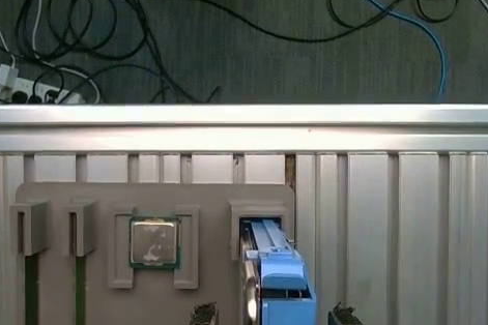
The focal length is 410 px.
the grey holder block at <28, 216> tip-to-tip length ... 4 centimeters
the small square chip measured width ... 3 centimeters
direct distance the grey holder block at <28, 216>–the small square chip at <154, 247> ... 9 centimeters
the small square chip distance from viewpoint ... 29 centimeters
